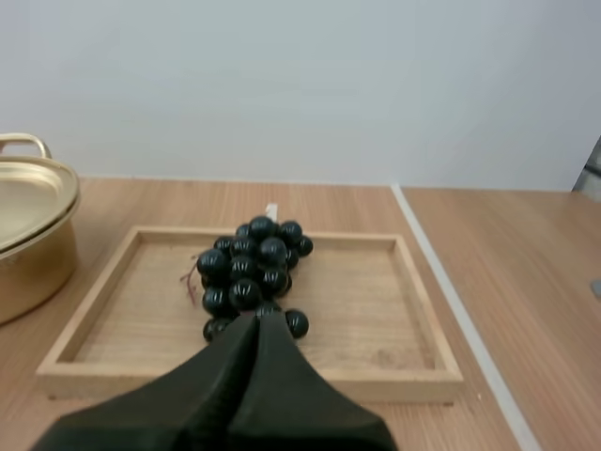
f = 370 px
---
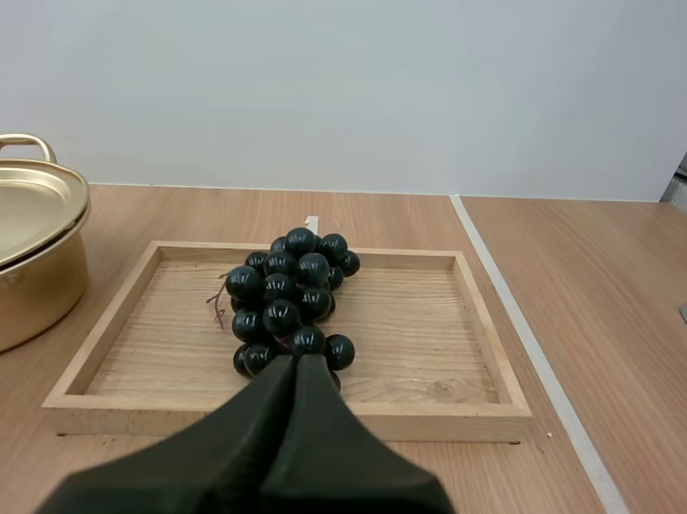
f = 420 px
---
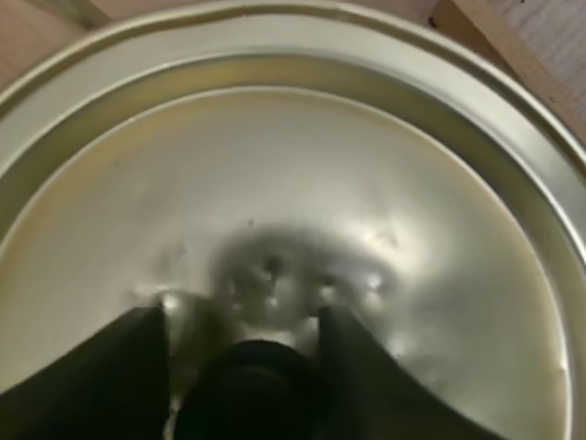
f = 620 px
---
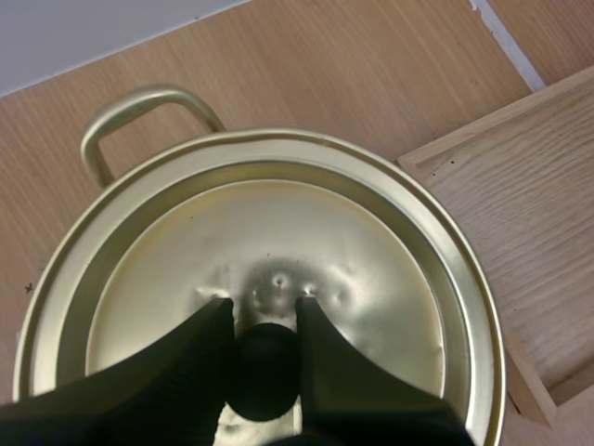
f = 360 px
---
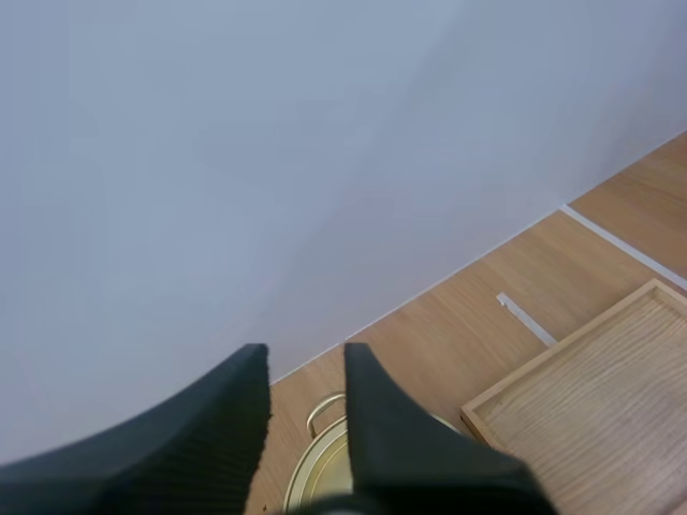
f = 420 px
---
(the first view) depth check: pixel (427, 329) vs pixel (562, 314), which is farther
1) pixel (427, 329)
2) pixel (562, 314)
2) pixel (562, 314)
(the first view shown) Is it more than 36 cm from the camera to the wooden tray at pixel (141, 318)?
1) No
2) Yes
1) No
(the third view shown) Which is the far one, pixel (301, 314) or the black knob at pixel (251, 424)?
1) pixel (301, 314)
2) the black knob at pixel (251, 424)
1) pixel (301, 314)
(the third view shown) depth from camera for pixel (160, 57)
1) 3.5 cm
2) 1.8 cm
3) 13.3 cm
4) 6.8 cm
3) 13.3 cm
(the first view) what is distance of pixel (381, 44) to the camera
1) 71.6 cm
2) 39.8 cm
2) 39.8 cm
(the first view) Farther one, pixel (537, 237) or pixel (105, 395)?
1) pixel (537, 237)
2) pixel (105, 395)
1) pixel (537, 237)
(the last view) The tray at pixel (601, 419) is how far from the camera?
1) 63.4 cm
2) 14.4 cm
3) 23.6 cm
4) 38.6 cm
4) 38.6 cm
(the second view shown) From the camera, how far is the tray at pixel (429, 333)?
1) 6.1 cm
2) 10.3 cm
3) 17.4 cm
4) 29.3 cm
4) 29.3 cm
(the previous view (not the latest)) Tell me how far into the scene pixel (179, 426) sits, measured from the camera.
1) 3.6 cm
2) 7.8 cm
2) 7.8 cm
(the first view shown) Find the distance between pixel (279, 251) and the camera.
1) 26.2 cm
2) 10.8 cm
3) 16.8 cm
1) 26.2 cm
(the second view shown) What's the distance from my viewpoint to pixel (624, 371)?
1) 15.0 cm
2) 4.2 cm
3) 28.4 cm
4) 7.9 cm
3) 28.4 cm
